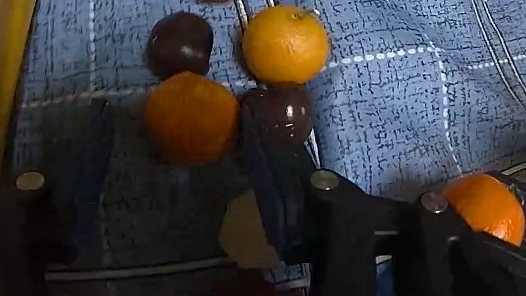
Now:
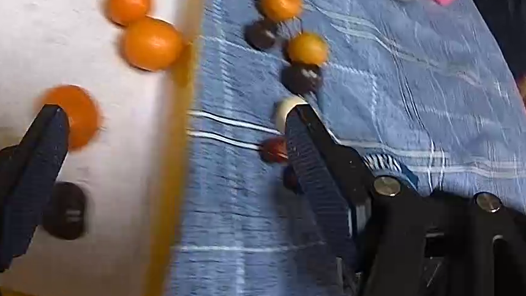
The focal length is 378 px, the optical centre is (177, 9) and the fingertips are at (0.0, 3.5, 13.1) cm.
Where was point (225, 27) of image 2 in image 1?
[105, 54]
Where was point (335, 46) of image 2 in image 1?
[348, 10]
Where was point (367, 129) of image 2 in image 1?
[438, 169]
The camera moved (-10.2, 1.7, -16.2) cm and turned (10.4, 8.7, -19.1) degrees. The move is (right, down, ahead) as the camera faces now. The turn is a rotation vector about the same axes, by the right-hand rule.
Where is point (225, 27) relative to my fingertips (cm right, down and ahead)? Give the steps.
In image 1: (105, 54)
Lens distortion: small
Corrected for the turn = (105, 54) rotated by (-10.4, -8.7, 19.1) degrees = (17, 90)
Shift in x = 17 − 225 = -208 px
Pixels from centre = 17 − 177 = -160 px
Depth = (focal length × move right − pixels from centre × move ahead) ÷ shift = (378 × (-10.2) − (-160) × (-16.2)) ÷ (-208) = (-3855.6 − 2592) ÷ (-208) = -6447.6 ÷ (-208) = 31.0 cm
Right of the camera = (x − centre x) × depth ÷ focal length = (225 − 177) × 31.0 ÷ 378 = 3.9 cm
Down from the camera = (y − centre y) × depth ÷ focal length = (27 − 9) × 31.0 ÷ 378 = 1.5 cm
Offset = (right, down, depth) − fingertips = (3.9, 1.5, 31.0) − (0.0, 3.5, 13.1) = (3.9, -2.0, 17.9) cm
Between the fingers? no
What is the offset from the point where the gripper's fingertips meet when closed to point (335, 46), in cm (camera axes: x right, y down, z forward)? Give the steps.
In image 1: (348, 10)
Lens distortion: noticeable, but triangulation still works here
Corrected for the turn = (348, 10) rotated by (-10.4, -8.7, 19.1) degrees = (267, 122)
Shift in y = 122 − 46 = 76 px
Pixels from centre = 122 − 9 = 113 px
Depth = (focal length × move down − pixels from centre × move ahead) ÷ shift = (378 × 1.7 − 113 × (-16.2)) ÷ 76 = (642.6 − (-1830.6)) ÷ 76 = 2473.2 ÷ 76 = 32.5 cm
Right of the camera ≈ 14.5 cm
Down from the camera ≈ 3.4 cm
Offset = (right, down, depth) − fingertips = (14.5, 3.4, 32.5) − (0.0, 3.5, 13.1) = (14.5, -0.1, 19.4) cm
Between the fingers? no
